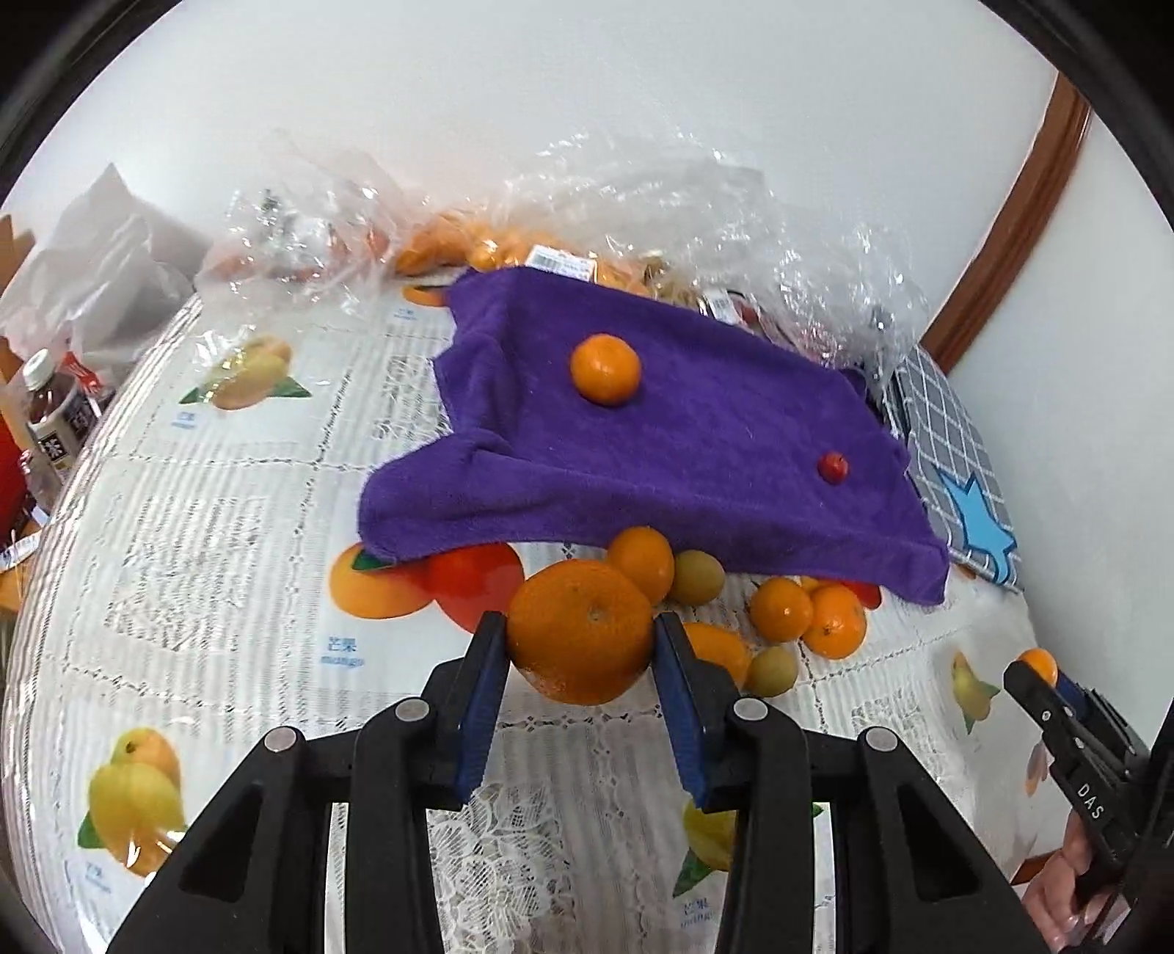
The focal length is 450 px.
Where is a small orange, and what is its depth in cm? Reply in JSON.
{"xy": [605, 365], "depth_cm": 25.1}
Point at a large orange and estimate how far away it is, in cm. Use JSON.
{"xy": [580, 621], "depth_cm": 11.0}
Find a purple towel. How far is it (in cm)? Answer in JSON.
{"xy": [711, 455], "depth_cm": 27.9}
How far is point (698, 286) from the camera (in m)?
0.371
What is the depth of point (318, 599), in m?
0.157
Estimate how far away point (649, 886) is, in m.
0.123
